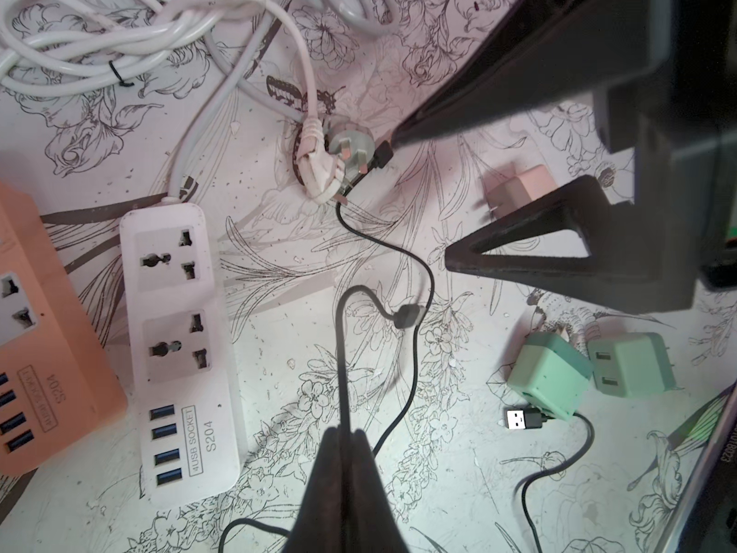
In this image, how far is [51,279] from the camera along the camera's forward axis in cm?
17.3

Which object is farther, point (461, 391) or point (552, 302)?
point (552, 302)

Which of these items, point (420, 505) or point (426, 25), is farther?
point (426, 25)

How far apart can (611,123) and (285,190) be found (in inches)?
7.54

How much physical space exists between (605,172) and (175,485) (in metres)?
0.416

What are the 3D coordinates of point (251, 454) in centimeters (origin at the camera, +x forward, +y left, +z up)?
(19.8, 7.7, -10.8)

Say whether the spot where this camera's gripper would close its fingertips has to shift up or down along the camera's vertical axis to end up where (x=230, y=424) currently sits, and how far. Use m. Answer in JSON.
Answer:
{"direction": "down", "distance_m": 0.029}

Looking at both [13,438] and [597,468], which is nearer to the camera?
[13,438]

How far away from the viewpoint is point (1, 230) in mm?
159

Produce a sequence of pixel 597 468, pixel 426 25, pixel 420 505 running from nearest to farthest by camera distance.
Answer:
pixel 420 505 → pixel 597 468 → pixel 426 25

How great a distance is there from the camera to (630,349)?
0.252 meters

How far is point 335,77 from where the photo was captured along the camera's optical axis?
262 mm

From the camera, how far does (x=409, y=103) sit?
0.275m

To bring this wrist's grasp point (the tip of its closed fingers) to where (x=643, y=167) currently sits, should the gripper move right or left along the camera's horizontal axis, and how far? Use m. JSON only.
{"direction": "right", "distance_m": 0.090}

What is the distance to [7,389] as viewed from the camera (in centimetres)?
14.9

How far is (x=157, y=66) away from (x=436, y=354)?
0.299m

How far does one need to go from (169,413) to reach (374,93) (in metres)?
0.269

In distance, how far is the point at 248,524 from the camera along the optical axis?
192 millimetres

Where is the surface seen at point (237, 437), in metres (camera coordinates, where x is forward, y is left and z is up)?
(0.175, 0.076, -0.087)

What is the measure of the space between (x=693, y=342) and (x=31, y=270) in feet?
1.656

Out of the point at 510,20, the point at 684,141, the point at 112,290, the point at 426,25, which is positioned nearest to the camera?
the point at 684,141

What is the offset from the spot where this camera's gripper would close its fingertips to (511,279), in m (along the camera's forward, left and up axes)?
(0.053, -0.073, 0.048)

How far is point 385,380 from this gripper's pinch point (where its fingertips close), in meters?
0.135

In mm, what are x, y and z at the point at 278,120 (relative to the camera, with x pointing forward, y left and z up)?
(243, 73, 117)

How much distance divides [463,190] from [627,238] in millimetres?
151

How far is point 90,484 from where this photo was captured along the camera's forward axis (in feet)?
0.573

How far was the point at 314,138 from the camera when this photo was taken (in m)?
0.212
